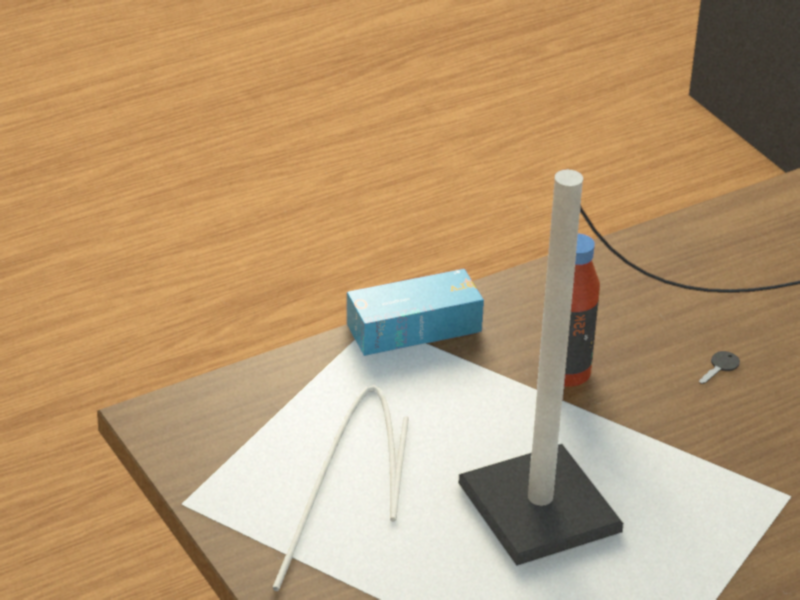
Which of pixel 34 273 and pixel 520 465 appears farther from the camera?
pixel 34 273

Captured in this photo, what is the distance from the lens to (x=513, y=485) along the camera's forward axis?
1963 mm

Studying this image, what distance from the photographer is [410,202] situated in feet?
12.606

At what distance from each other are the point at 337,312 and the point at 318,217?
0.863 feet

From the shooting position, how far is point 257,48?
4226 millimetres

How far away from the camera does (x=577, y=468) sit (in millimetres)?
1983

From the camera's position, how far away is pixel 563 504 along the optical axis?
1.945m

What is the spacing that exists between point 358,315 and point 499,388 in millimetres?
151

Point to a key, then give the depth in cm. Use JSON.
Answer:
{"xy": [721, 364], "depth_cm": 212.4}

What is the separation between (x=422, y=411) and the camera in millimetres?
2061

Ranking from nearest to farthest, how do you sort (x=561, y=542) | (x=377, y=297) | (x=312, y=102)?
(x=561, y=542) → (x=377, y=297) → (x=312, y=102)

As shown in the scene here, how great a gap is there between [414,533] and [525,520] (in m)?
0.097

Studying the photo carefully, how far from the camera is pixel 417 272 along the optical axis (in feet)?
12.092

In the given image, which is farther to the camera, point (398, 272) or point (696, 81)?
point (696, 81)

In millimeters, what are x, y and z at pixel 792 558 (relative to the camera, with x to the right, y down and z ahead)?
(339, 223, 1923)

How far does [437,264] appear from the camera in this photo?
370.4 cm

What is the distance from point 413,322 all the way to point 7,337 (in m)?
1.542

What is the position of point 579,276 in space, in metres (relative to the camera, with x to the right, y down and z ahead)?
(0.163, -0.021, 2.026)
